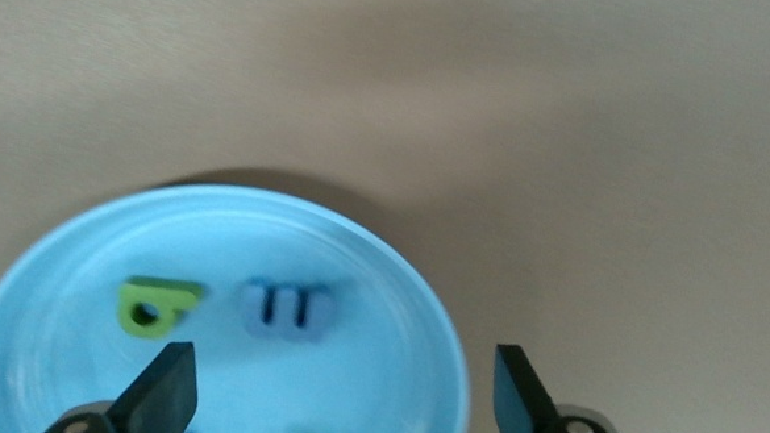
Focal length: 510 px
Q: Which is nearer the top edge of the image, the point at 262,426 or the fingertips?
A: the fingertips
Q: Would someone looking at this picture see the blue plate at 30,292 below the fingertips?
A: no
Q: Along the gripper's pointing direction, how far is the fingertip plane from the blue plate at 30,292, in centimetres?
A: around 3.5 centimetres
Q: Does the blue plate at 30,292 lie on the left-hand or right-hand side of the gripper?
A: left
